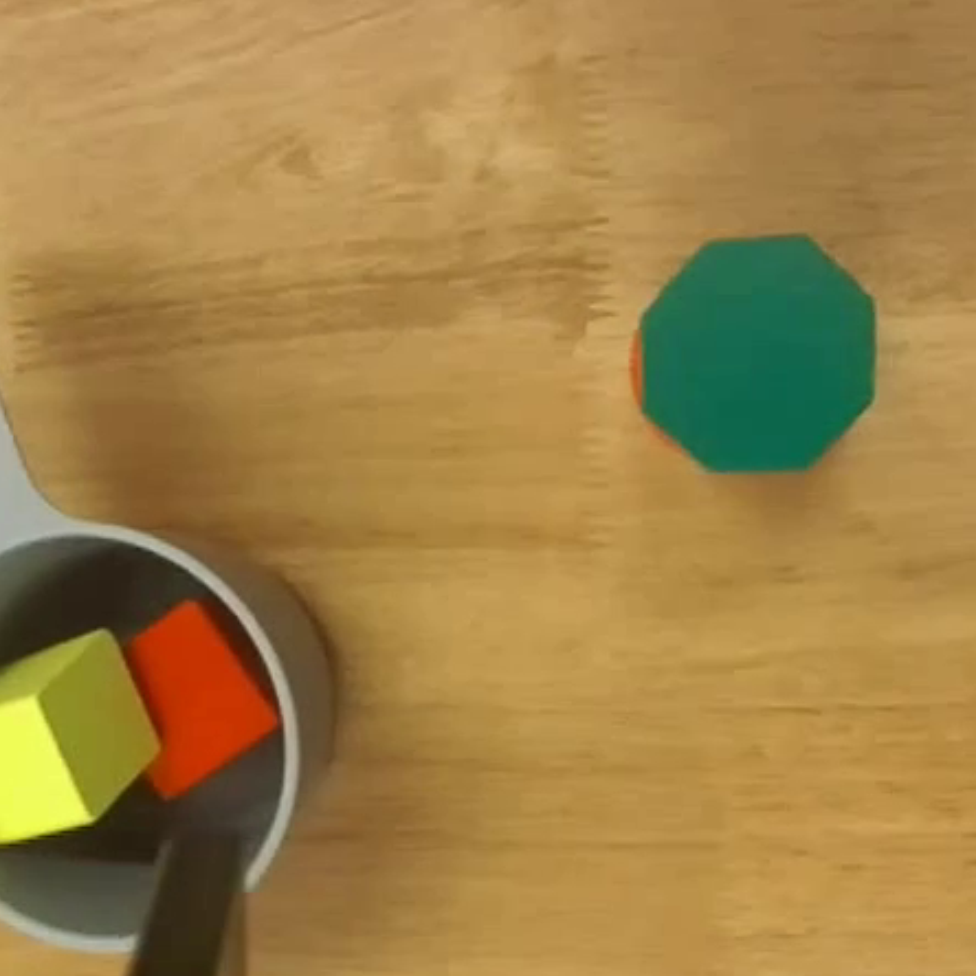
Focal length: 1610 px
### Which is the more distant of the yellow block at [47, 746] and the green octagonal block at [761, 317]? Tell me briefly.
I'd go with the yellow block.

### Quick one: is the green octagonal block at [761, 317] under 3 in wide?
yes

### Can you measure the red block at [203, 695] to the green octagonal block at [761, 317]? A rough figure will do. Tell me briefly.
About 6 in apart.

